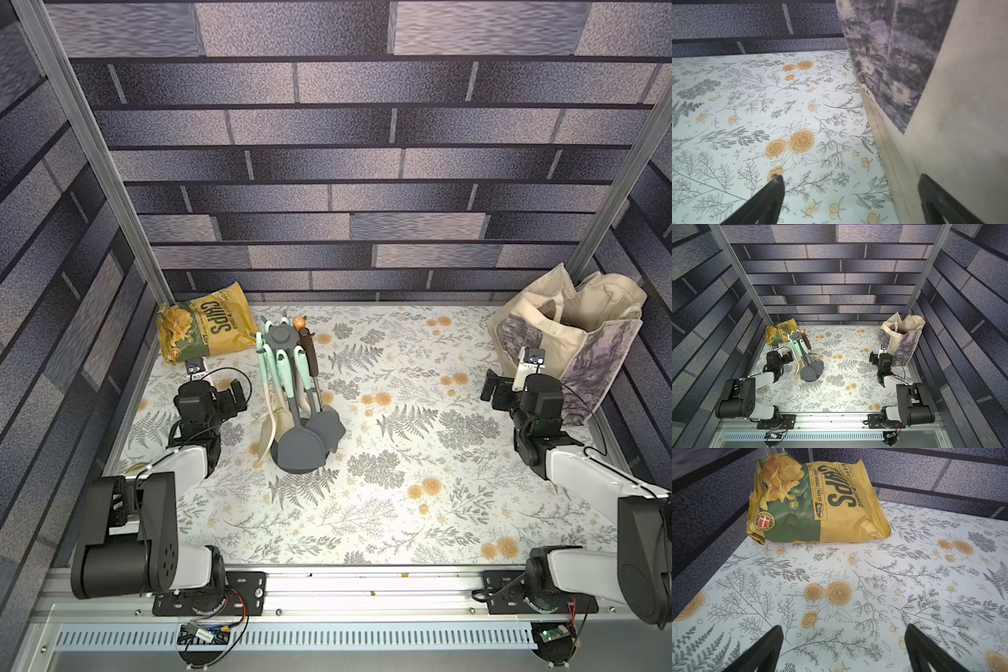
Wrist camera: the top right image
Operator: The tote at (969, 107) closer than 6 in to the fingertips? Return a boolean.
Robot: True
